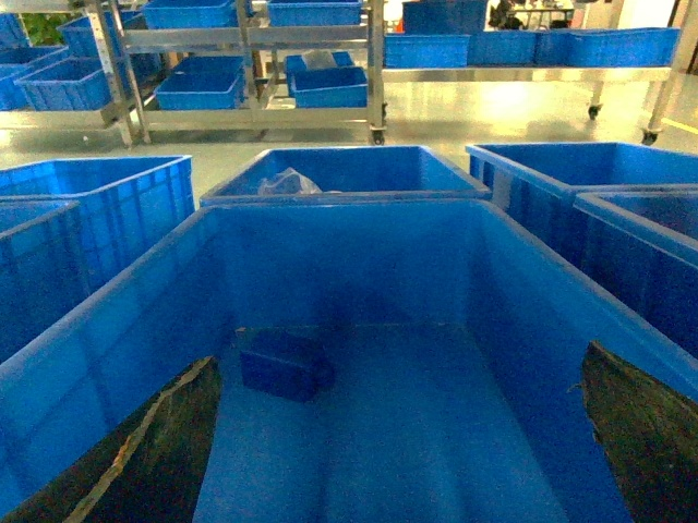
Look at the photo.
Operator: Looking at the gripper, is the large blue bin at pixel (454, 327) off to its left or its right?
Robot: Right.
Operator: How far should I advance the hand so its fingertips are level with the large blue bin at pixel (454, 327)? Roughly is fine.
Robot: 0.34 m.
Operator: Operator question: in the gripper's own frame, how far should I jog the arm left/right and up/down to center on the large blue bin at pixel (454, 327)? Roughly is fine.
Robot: 0.11 m to the right, 0.25 m down.
